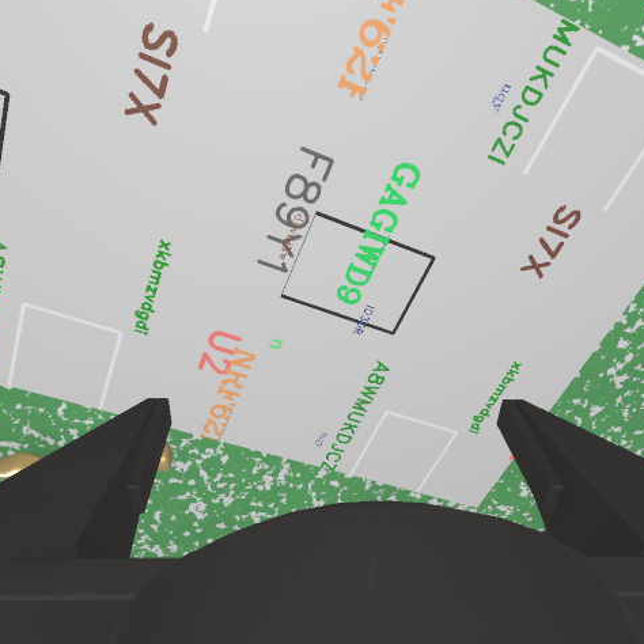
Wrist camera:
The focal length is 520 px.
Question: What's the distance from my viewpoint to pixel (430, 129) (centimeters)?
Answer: 19.2 centimeters

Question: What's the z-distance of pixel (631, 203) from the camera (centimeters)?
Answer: 21.3 centimeters

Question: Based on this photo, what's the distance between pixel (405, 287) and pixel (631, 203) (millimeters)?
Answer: 94 millimeters

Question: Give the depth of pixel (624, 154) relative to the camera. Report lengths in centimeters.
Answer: 20.4 centimeters

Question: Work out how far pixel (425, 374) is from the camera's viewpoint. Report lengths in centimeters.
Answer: 24.2 centimeters

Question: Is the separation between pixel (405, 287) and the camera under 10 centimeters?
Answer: no

